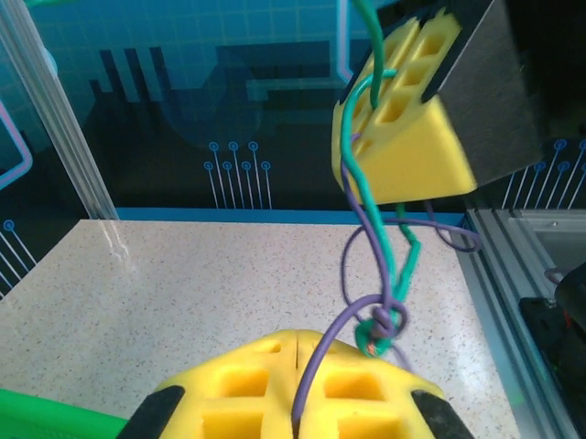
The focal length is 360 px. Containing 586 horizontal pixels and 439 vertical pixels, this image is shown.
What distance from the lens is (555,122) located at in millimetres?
127

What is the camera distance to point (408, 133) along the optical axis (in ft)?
0.345

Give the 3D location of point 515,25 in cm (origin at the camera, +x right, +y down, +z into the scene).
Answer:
(7.1, -6.2, 11.2)

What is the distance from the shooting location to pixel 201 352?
1.462 feet

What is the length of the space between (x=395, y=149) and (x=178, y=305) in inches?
18.55

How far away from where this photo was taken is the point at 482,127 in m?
0.108

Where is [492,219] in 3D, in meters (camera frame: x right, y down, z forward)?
(0.346, 0.000, 0.614)

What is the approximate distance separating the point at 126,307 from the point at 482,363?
1.555 feet

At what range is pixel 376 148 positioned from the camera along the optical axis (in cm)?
11.2

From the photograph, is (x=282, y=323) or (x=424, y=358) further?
(x=282, y=323)

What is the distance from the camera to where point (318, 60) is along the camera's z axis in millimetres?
532

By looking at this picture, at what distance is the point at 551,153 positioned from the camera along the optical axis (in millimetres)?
561

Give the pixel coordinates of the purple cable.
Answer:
(342,273)

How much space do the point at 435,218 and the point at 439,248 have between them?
0.092 metres

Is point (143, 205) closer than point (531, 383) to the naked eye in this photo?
No

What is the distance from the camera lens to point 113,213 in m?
0.745

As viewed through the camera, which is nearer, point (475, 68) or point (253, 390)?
point (253, 390)

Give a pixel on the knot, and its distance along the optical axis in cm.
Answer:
(383, 327), 7.7 cm

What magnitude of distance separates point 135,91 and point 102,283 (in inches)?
12.70
